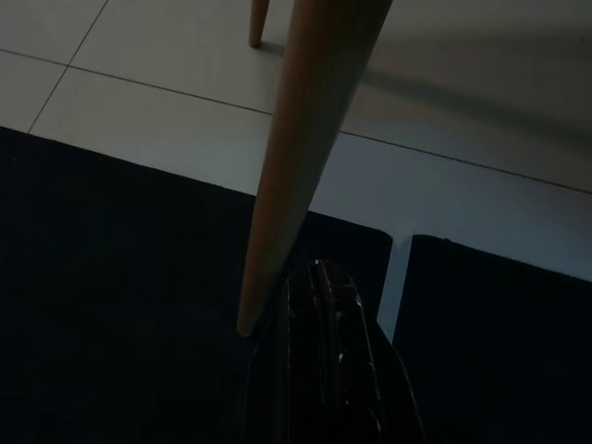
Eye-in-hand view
<question>am i right that the spot at pixel (x=511, y=143) is further from camera than the spot at pixel (x=37, y=442)
(yes/no)</question>
<answer>Yes.</answer>
<question>am i right that the spot at pixel (x=326, y=369) is further from camera than the spot at pixel (x=206, y=161)
(yes/no)</question>
<answer>No.</answer>
<question>I want to know how far the spot at pixel (x=517, y=101) is from the camera.</question>
<answer>86.4 cm.</answer>
<question>distance camera the spot at pixel (x=222, y=180)</question>
<answer>80.5 cm.</answer>
